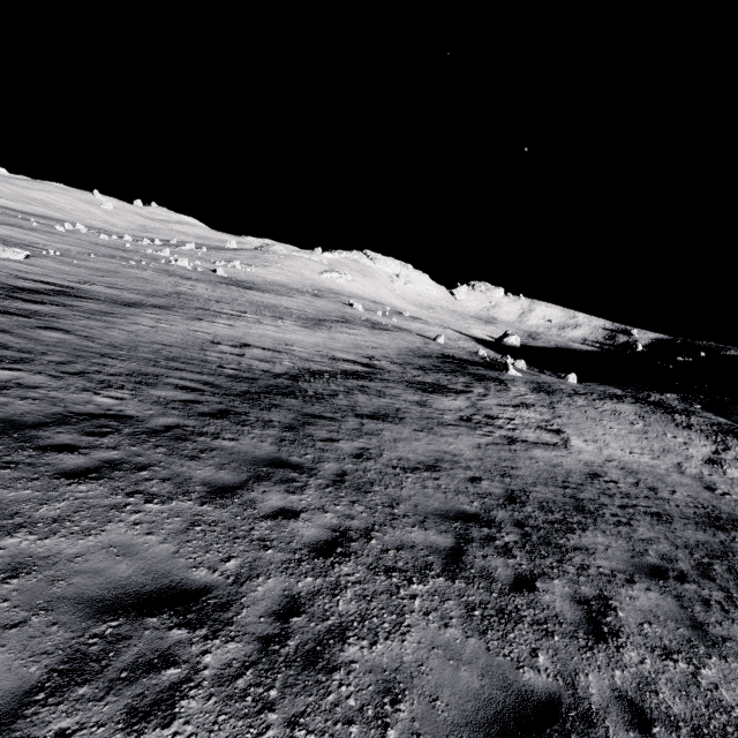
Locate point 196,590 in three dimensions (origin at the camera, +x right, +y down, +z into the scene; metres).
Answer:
(-2.00, 2.57, 4.28)

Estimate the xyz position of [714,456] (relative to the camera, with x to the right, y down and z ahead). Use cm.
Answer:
(1859, 469, 1986)

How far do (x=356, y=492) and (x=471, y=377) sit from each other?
21798 millimetres

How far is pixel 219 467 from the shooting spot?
727cm

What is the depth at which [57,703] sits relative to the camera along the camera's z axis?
9.48 feet

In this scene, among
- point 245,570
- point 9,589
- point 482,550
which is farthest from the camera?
point 482,550

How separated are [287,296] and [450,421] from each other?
4506 cm

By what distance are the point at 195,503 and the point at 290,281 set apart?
254ft

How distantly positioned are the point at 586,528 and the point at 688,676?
4087 mm

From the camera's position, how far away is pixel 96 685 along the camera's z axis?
3082 millimetres

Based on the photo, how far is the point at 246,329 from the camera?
25.4 meters

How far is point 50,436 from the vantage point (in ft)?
22.3

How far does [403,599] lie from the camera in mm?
5031

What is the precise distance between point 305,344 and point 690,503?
21.4 metres

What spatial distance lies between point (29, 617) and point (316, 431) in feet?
24.5

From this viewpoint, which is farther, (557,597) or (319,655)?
(557,597)

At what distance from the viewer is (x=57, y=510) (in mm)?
4949

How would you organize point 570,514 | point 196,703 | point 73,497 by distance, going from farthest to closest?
1. point 570,514
2. point 73,497
3. point 196,703

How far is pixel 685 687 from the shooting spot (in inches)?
187

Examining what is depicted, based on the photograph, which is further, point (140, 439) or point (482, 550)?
point (140, 439)

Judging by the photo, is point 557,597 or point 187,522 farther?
point 557,597

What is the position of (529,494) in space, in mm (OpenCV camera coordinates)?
(4472, 3478, 10258)

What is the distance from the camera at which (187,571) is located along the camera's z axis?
178 inches
